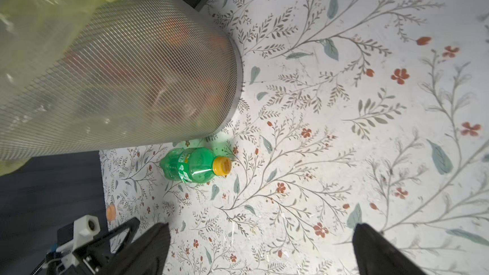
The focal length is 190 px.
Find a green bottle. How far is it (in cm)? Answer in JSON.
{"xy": [191, 165], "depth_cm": 32.5}
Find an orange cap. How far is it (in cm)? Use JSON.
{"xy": [221, 162], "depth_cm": 31.0}
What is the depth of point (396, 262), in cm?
6.8
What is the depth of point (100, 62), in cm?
16.8
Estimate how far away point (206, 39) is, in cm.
28.7
